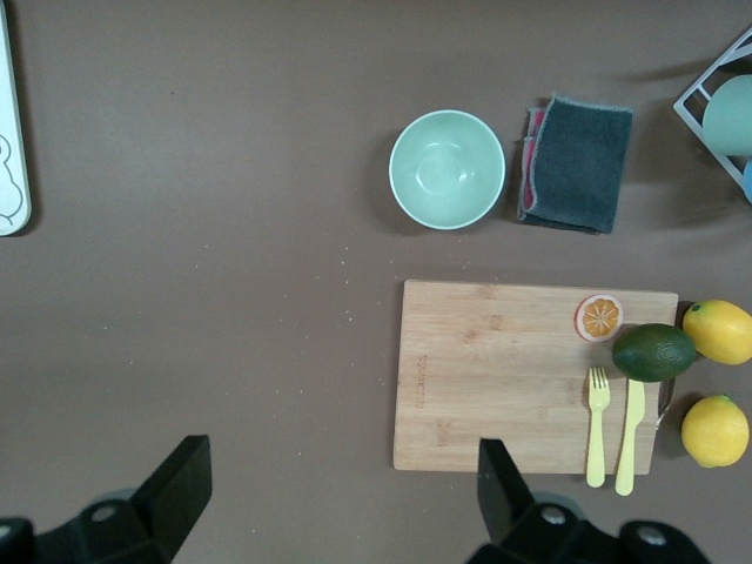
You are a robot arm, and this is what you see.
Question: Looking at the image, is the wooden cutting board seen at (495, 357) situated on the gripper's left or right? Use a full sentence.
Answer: To bring the tool in line with the wooden cutting board, nudge it right.

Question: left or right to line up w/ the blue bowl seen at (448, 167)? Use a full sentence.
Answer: To center on the blue bowl, the arm must translate right.

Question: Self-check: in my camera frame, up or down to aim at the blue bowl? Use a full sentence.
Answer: For pointing at the blue bowl, the required shift in the wrist image is up.

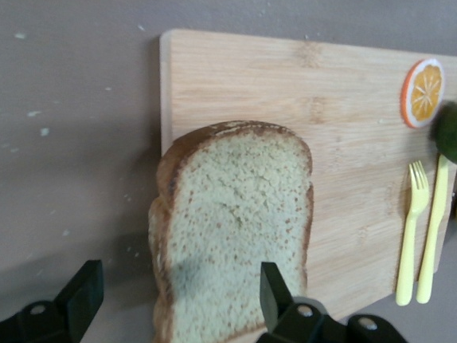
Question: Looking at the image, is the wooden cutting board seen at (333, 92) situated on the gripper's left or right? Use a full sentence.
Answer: To bring the tool in line with the wooden cutting board, nudge it right.

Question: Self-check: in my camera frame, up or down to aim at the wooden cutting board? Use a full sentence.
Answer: For pointing at the wooden cutting board, the required shift in the wrist image is up.

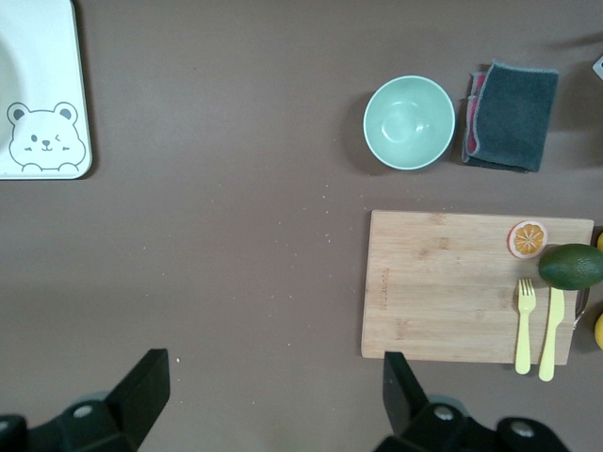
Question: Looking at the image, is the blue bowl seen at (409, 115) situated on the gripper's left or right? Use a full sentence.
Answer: To bring the tool in line with the blue bowl, nudge it right.

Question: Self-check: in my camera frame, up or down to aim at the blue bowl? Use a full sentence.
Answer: For pointing at the blue bowl, the required shift in the wrist image is up.

